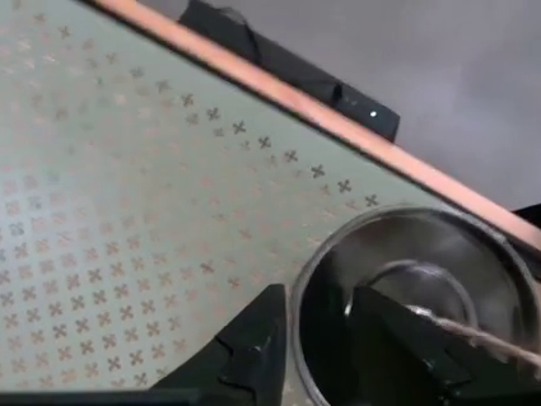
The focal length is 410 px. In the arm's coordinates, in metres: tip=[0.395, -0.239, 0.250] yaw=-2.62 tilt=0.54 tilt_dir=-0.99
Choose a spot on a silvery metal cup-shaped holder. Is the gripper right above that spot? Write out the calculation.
Silvery metal cup-shaped holder: pixel (429, 285)
Where the gripper would land: (323, 299)
Error right in the picture ≈ 0.034 m
Error up in the picture ≈ 0.005 m
Picture right, in the arm's axes = (cos(yaw), sin(yaw)) = (cos(-2.62), sin(-2.62)) = (-0.867, -0.498)
Picture up, in the arm's axes = (-sin(yaw), cos(yaw)) = (0.498, -0.867)
Move = error right · picture right + error up · picture up = 0.034 · (-0.867, -0.498) + 0.005 · (0.498, -0.867) = (-0.027, -0.021) m
Goal = tip + move = (0.395, -0.239) + (-0.027, -0.021) = (0.368, -0.260) m
Length of the move = √((-0.027)² + (-0.021)²) = 0.034 m
Lined up (within 0.02 m)? 0.034 ≥ 0.02, so no
